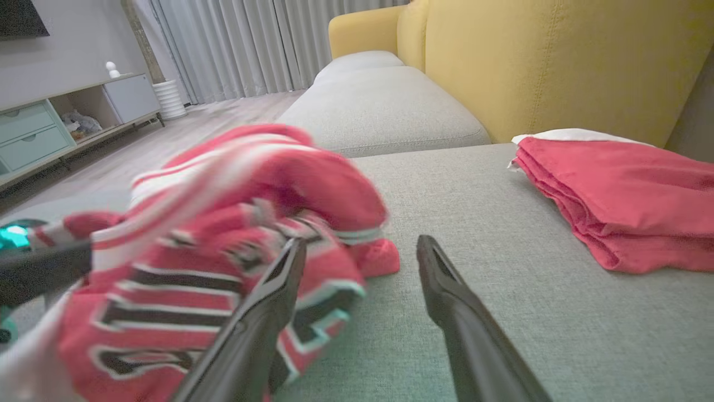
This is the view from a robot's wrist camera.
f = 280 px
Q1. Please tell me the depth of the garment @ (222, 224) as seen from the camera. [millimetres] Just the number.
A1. 129

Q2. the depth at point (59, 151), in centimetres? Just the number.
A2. 171.0

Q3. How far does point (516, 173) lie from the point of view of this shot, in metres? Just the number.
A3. 0.313

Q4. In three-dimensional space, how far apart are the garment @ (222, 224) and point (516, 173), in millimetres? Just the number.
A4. 313

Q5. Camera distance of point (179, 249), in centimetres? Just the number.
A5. 12.5

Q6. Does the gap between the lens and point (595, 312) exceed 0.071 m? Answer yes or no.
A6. Yes.

